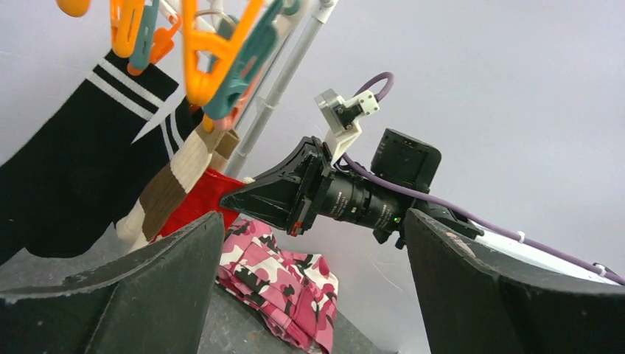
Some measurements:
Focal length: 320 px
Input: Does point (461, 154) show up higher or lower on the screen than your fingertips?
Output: higher
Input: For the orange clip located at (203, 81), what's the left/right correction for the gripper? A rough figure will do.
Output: left by 0.08 meters
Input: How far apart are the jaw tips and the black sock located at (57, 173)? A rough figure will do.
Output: 0.32 meters
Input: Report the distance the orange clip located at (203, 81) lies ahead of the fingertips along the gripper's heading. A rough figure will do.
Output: 0.13 meters
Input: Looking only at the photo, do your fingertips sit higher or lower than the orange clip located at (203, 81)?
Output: lower
